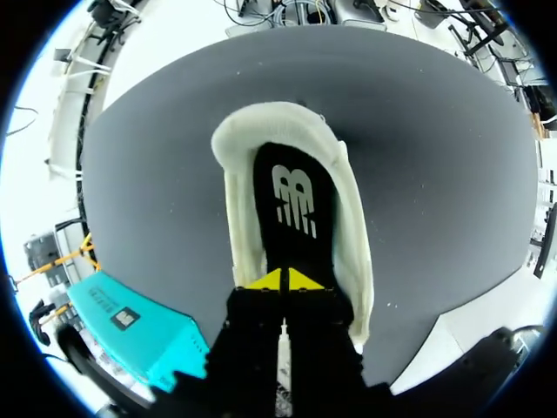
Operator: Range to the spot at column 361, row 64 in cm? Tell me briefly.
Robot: 14.0 centimeters or so.
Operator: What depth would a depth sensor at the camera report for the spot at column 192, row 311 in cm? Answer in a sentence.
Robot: It's roughly 23.7 centimeters from the lens.
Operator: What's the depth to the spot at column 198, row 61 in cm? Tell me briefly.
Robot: About 16.6 centimeters from the camera.
